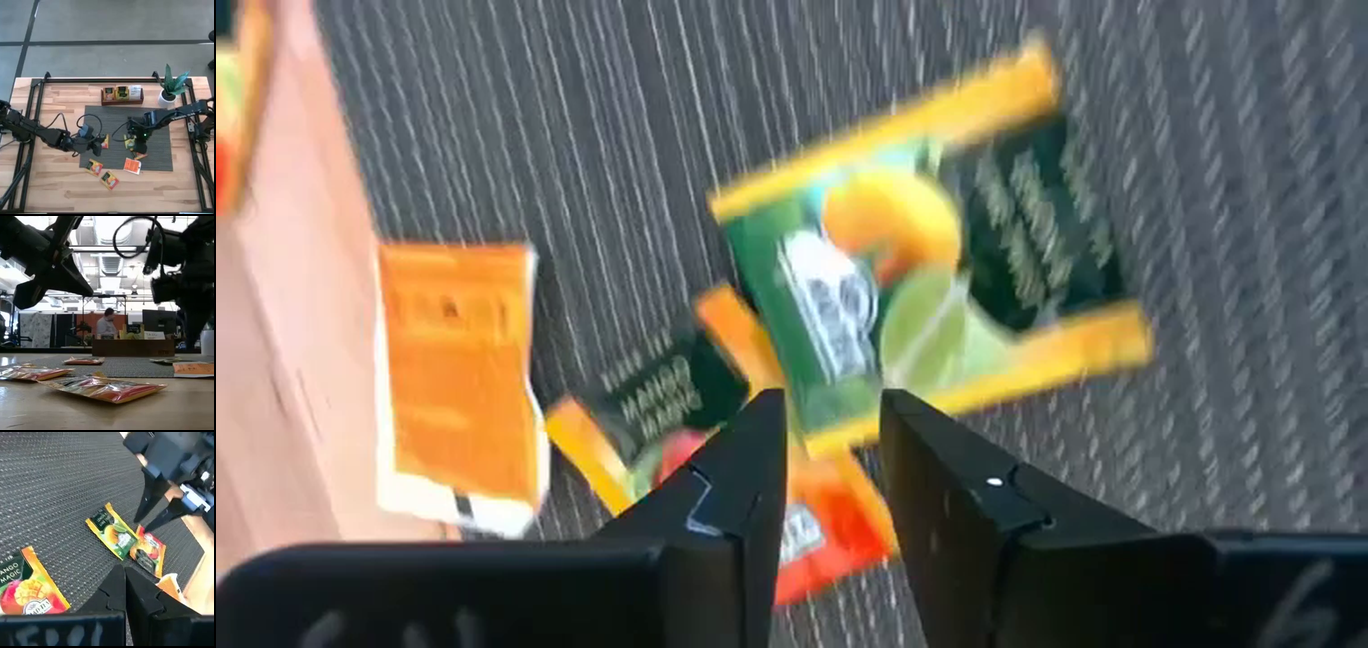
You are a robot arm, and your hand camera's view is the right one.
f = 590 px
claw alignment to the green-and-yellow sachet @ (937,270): 21 mm right, 22 mm up
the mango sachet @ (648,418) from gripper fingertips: 60 mm
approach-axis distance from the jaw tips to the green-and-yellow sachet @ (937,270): 24 mm
